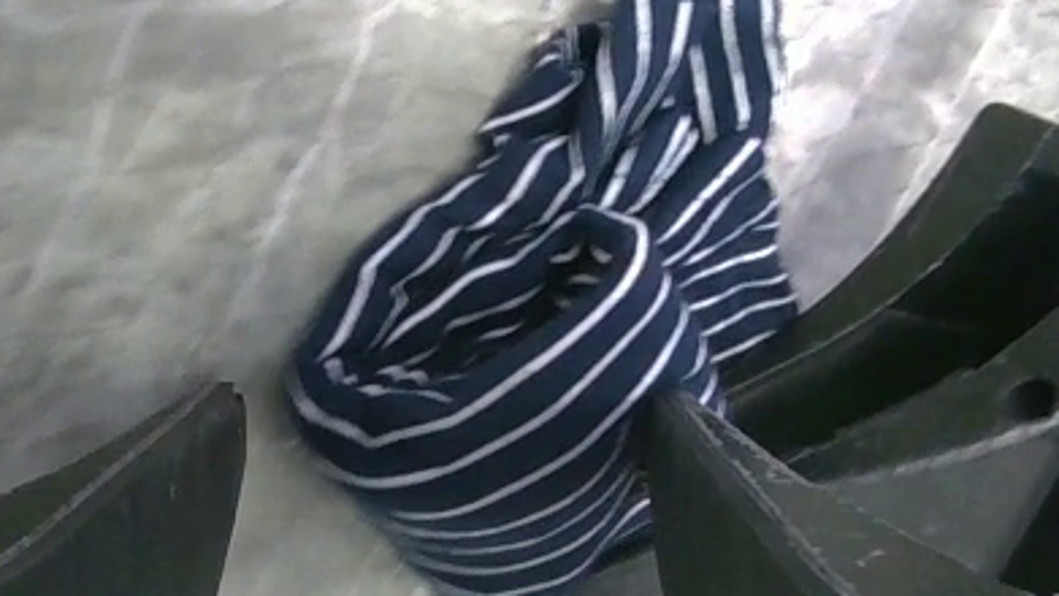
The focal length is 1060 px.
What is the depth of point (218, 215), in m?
0.143
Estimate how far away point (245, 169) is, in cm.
14.3
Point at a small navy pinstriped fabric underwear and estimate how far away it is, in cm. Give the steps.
Pixel: (513, 491)
Endpoints: (347, 266), (717, 370)
Span in pixels = sqrt((717 - 347)**2 + (370 - 266)**2) = 384 px
Actual span ~ 5.9 cm
Distance from the camera = focal length * actual span / span in pixels = 1060 * 5.9 / 384 = 16.3 cm
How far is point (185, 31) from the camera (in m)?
0.132
